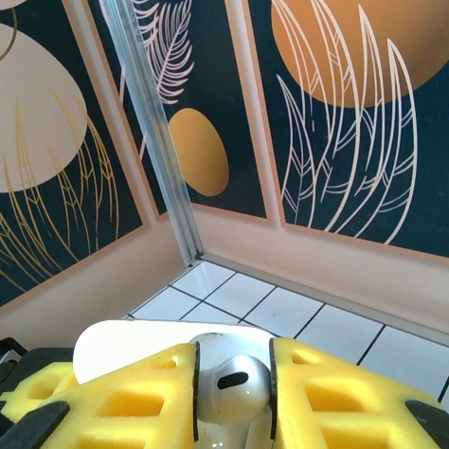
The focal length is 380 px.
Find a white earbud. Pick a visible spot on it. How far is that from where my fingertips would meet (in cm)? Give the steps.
Where the fingertips would meet: at (235, 363), depth: about 9.3 cm
White earbud: at (229, 381), depth: about 8.4 cm
Forward = object depth - fingertip depth = 8.4 - 9.3 = -0.9 cm
Right of the fingertips: about -0.1 cm
Down from the fingertips: about 0.1 cm
Straight-line distance = sqrt(forward^2 + right^2 + down^2) = sqrt((-0.9)^2 + (-0.1)^2 + 0.1^2) = 0.9 cm
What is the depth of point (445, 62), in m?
0.378
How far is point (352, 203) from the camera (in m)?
0.536
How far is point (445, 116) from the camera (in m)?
0.401
